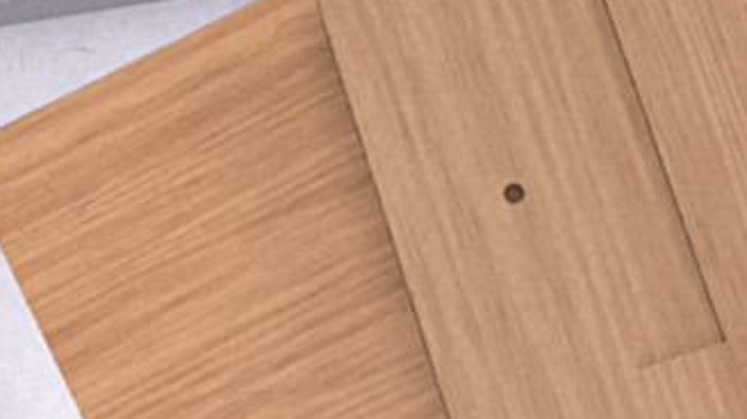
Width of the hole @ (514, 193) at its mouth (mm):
5
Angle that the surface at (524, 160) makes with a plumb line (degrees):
90
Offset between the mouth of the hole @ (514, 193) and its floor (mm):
8
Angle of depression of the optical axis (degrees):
79
